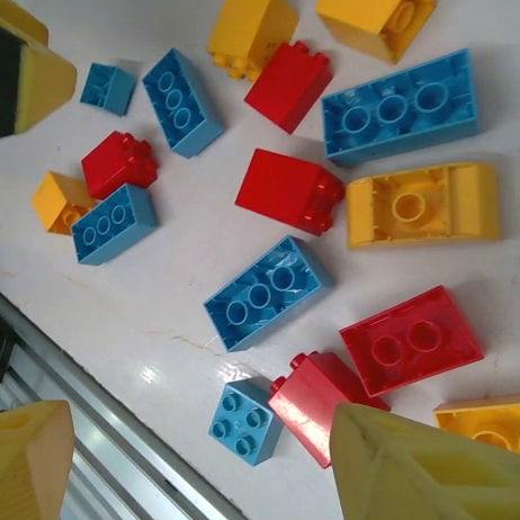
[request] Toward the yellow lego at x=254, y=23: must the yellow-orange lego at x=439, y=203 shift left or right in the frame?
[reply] left
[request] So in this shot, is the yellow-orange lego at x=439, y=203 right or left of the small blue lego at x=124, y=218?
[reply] right
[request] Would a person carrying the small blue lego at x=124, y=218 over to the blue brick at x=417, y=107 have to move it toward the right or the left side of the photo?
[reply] right
